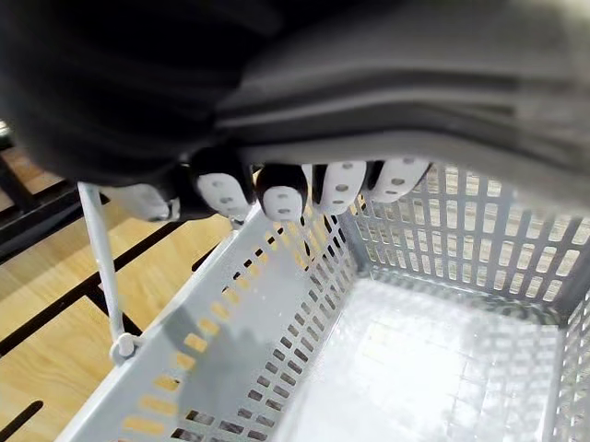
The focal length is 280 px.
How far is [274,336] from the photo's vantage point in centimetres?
24.6

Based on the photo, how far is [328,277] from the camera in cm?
30.9

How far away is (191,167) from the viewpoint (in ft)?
0.231

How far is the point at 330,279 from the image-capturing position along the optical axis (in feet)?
1.020

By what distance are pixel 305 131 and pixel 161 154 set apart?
0.109ft

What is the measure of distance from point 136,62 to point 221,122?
0.061 ft

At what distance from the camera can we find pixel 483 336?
0.872ft

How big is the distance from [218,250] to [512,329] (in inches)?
11.01

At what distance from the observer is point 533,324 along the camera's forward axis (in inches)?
10.13

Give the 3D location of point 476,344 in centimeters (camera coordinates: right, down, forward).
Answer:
(17.9, 10.7, 26.4)

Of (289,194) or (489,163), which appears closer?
(489,163)

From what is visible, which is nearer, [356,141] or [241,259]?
[356,141]

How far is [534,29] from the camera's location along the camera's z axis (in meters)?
0.038

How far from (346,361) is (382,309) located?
71mm

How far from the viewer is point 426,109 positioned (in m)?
0.051

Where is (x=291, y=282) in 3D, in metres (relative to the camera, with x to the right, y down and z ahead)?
(0.004, 0.047, 0.259)

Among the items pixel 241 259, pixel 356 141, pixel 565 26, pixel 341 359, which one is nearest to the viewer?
pixel 565 26

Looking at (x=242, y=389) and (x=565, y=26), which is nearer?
(x=565, y=26)

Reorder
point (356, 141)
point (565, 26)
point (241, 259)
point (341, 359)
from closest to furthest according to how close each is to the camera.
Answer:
point (565, 26), point (356, 141), point (241, 259), point (341, 359)

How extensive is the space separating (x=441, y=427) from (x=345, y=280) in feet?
0.526

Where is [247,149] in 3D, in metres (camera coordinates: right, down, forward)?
(-0.010, -0.020, 0.068)

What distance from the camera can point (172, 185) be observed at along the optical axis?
0.248ft

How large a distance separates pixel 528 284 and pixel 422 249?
0.093 m
